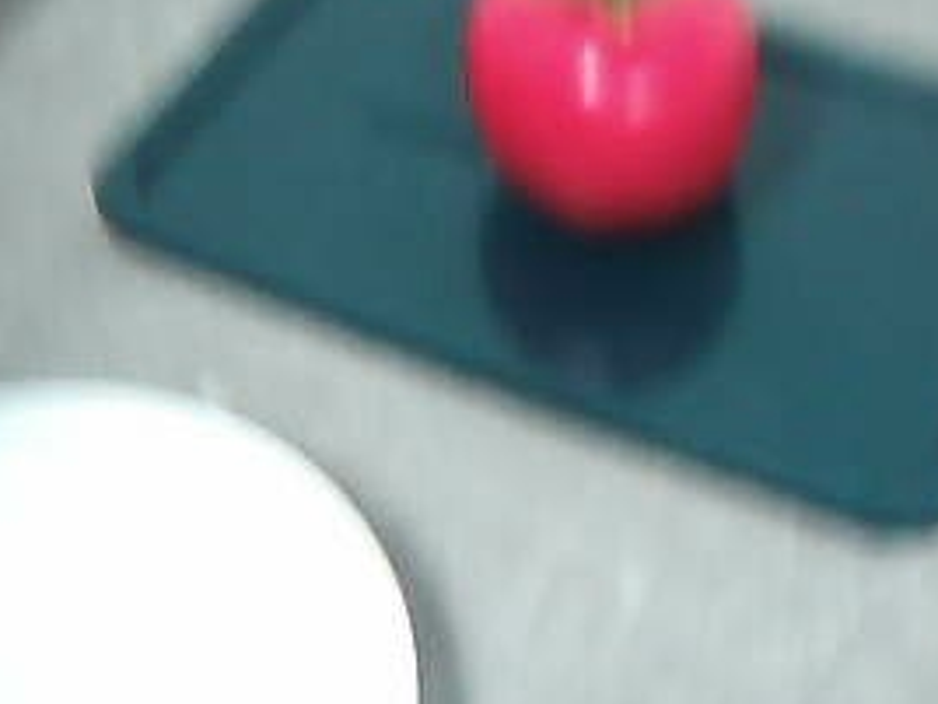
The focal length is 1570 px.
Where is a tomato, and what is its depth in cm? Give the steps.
Pixel: (610, 33)
Edges: (467, 66), (757, 66)
Size in the image = 757 - 467 = 290 px
Real size: about 7.5 cm
Depth = focal length * real size / size in the image = 1570 * 7.5 / 290 = 40.6 cm
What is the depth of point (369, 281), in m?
0.435
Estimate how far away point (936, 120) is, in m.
0.461
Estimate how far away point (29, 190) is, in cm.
45.9
